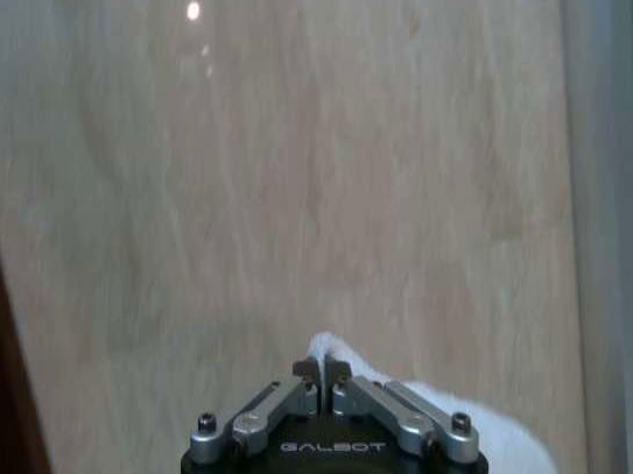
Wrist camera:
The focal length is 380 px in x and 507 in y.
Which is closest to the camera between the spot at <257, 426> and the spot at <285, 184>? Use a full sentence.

In the depth comparison of the spot at <257, 426> and the spot at <285, 184>, the closer one is the spot at <257, 426>.

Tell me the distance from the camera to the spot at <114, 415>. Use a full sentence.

The picture puts the spot at <114, 415> at a depth of 347 millimetres.

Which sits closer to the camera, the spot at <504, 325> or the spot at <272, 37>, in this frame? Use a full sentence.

Between the spot at <504, 325> and the spot at <272, 37>, the lens is nearest to the spot at <272, 37>.

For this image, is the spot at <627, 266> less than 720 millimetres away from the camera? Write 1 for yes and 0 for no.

1

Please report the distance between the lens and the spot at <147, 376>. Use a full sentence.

The spot at <147, 376> is at a depth of 348 millimetres.

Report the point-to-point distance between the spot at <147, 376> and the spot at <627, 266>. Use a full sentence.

From the spot at <147, 376> to the spot at <627, 266> it is 463 millimetres.

